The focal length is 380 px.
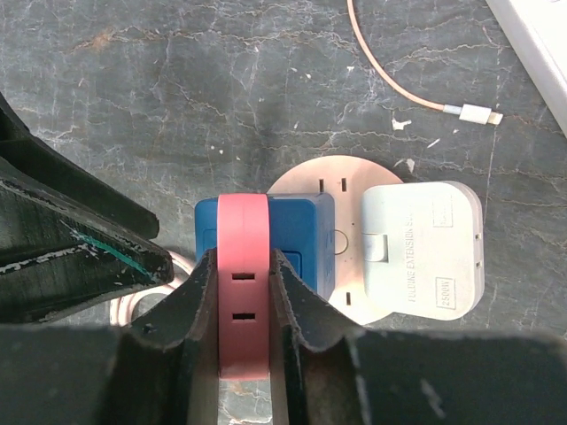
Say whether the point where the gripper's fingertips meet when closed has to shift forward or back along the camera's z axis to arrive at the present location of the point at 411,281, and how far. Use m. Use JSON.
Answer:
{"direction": "forward", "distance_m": 0.042}

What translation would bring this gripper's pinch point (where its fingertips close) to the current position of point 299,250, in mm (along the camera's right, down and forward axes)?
(22, -1, 18)

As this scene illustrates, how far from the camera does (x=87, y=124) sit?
0.970ft

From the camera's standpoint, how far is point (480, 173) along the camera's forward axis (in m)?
0.230

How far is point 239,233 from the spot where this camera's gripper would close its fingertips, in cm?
3.1

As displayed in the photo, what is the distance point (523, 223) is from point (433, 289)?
8.3cm

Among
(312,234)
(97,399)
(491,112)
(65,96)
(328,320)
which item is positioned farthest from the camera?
(65,96)

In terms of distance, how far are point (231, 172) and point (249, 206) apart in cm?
15.0

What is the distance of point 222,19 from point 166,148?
0.324 feet

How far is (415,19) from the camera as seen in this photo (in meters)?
0.231

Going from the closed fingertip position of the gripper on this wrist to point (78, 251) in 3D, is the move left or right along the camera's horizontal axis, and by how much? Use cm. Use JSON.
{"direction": "left", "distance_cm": 6.1}

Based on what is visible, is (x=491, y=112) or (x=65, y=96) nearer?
(x=491, y=112)

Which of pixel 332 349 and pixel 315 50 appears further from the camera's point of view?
pixel 315 50

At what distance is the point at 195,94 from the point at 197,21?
0.050 meters

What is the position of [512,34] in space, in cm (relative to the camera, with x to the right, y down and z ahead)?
(11.9, -9.3, 21.0)

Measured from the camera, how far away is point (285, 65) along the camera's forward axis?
252 millimetres

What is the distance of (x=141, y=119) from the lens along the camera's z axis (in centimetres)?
28.3

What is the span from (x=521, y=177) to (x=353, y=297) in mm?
115

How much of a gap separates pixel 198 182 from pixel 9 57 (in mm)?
212

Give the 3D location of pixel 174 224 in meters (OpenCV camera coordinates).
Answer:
(-0.082, 0.009, 0.283)

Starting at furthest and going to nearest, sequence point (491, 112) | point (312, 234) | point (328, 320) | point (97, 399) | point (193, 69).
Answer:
point (193, 69) → point (491, 112) → point (312, 234) → point (328, 320) → point (97, 399)

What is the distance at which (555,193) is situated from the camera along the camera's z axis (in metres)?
0.222

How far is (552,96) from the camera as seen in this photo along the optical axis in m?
0.205

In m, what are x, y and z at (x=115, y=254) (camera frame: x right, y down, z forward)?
(-0.065, 0.016, 0.142)

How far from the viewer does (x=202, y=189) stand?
0.902 feet

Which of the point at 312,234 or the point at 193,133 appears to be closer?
the point at 312,234

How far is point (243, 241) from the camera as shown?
119 millimetres
